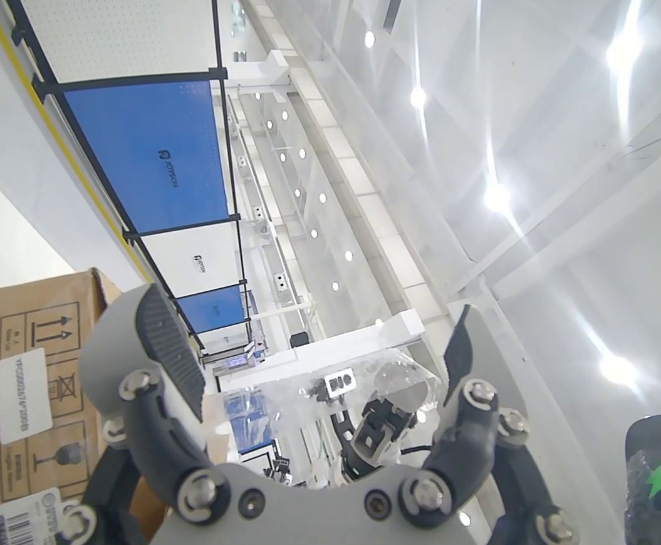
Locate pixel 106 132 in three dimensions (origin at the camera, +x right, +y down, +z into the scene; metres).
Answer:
(-1.593, -1.001, 2.049)

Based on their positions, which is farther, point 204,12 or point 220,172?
point 220,172

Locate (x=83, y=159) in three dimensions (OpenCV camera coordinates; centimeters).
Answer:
(-187.1, -86.3, 215.6)

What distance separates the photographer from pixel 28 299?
17.8 centimetres

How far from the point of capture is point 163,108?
207.6 centimetres

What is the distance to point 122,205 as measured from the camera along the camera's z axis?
2573mm

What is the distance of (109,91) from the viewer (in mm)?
1858

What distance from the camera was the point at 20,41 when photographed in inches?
58.86

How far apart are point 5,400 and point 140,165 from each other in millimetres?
2735

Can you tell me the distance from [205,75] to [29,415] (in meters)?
2.439

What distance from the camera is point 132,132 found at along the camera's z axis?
6.967ft

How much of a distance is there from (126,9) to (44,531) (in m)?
2.356

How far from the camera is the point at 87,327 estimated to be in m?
0.179

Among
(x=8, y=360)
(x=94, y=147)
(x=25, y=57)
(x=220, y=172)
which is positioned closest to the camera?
(x=8, y=360)

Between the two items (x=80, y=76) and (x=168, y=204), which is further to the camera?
(x=168, y=204)

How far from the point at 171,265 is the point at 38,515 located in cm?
378.3

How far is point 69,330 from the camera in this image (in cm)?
17.6

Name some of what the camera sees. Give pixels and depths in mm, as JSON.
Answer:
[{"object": "box", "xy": [0, 387], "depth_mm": 154}]
